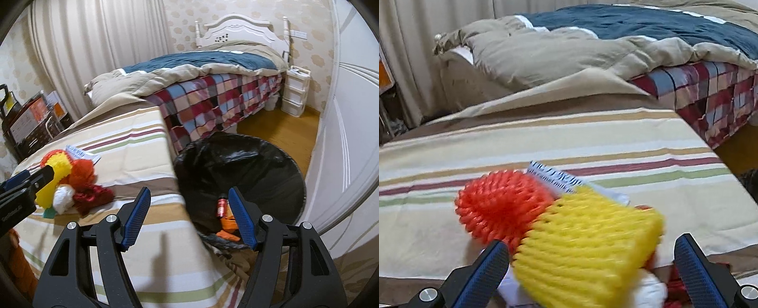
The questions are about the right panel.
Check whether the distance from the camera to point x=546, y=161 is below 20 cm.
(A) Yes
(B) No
(B) No

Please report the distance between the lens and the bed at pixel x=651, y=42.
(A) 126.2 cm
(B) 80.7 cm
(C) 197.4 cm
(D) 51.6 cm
(D) 51.6 cm

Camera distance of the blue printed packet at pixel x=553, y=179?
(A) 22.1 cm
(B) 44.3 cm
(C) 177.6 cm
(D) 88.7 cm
(A) 22.1 cm

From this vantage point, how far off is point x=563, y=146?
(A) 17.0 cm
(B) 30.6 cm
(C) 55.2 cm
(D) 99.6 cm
(B) 30.6 cm

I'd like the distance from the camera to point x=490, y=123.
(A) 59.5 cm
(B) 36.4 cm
(B) 36.4 cm

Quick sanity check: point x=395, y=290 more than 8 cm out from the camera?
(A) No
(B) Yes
(B) Yes

